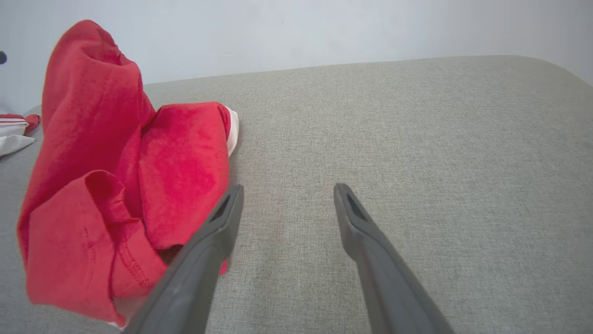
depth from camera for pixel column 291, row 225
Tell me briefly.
Its depth is about 17.3 centimetres.
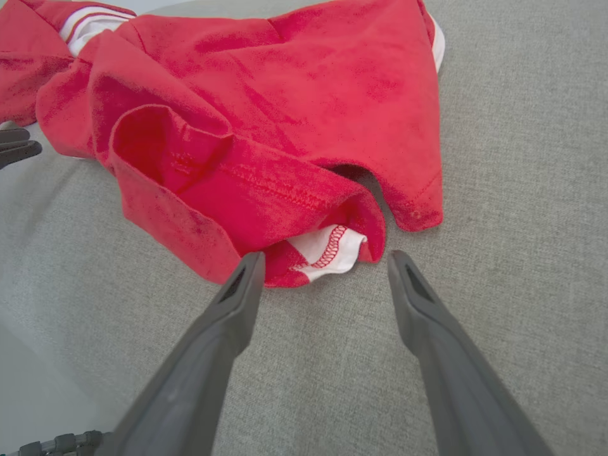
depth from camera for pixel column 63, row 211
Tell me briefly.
Its depth is about 24.5 centimetres.
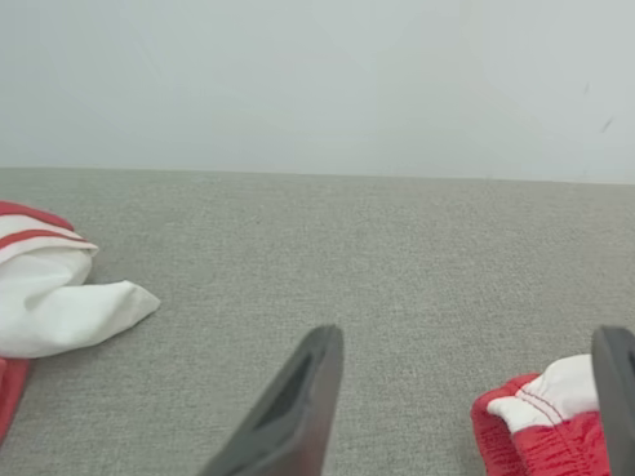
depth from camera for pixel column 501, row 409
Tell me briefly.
Its depth is about 19.2 centimetres.
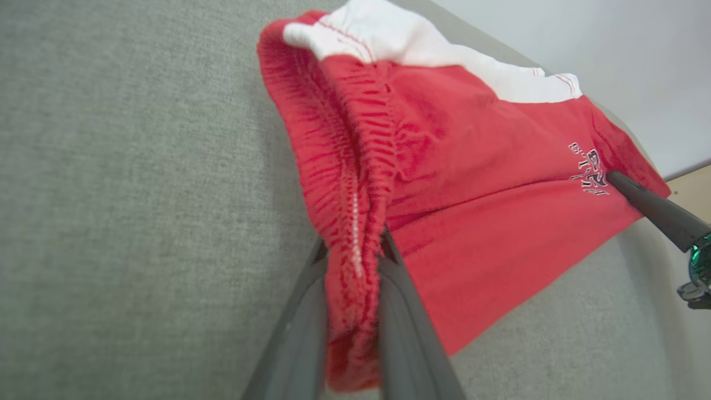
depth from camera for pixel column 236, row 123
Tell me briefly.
Its depth is about 10.2 centimetres.
